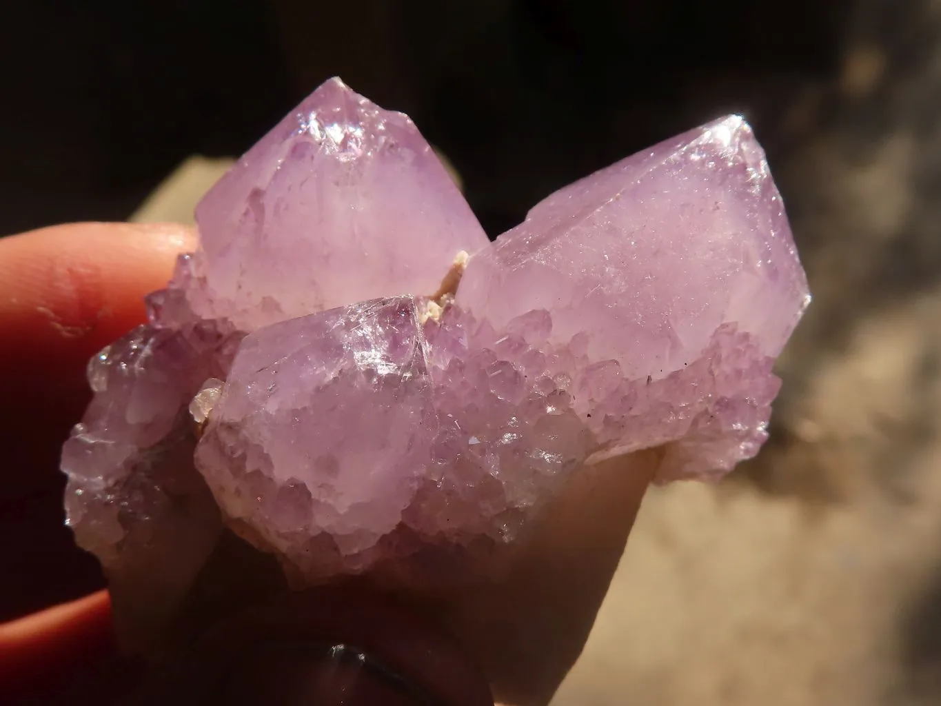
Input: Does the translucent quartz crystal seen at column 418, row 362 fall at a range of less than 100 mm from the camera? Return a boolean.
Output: true
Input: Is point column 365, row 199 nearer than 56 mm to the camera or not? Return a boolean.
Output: false
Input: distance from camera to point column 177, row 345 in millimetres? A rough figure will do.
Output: about 74 mm
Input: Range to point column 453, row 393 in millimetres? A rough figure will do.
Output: about 71 mm
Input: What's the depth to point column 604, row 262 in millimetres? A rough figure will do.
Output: about 73 mm
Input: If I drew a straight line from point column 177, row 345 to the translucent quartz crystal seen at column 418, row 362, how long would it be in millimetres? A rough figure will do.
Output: about 16 mm
